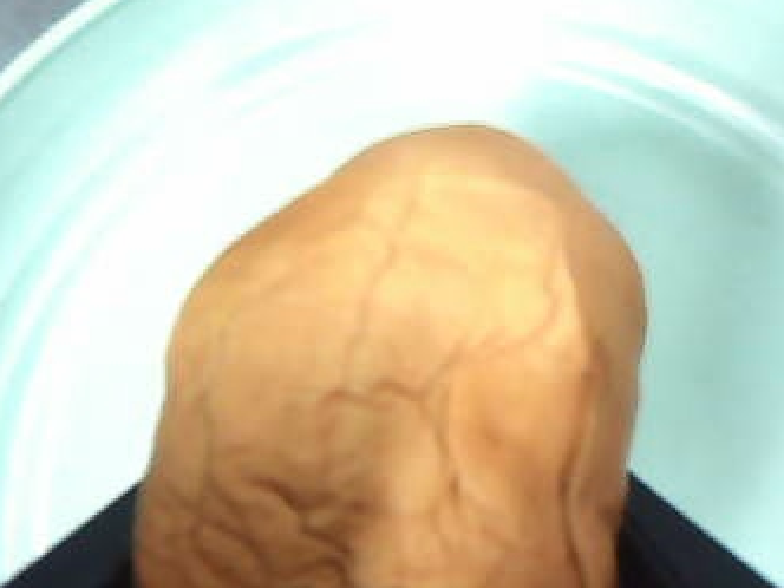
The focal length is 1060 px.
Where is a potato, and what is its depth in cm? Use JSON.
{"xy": [383, 497], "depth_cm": 8.6}
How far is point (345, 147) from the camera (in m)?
0.183
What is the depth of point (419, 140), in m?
0.105
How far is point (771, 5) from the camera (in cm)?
15.5
